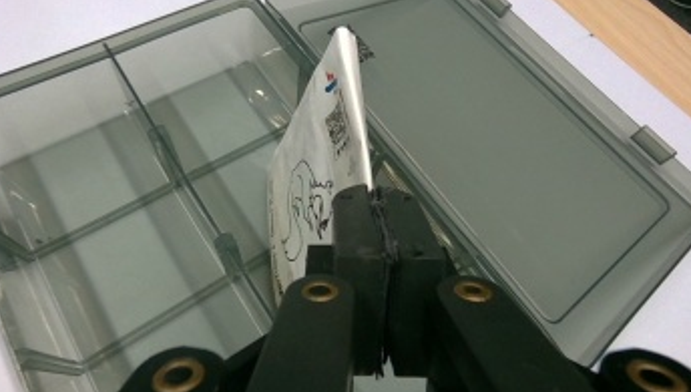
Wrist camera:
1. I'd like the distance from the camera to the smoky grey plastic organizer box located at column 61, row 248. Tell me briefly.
Roughly 0.167 m.
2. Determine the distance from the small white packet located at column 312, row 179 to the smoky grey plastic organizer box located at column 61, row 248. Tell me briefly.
Roughly 0.112 m in a straight line.
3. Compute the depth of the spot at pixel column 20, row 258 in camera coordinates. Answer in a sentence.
The spot at pixel column 20, row 258 sits about 0.157 m away.
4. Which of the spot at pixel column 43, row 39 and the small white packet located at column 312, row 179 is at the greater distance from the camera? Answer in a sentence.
That's the spot at pixel column 43, row 39.
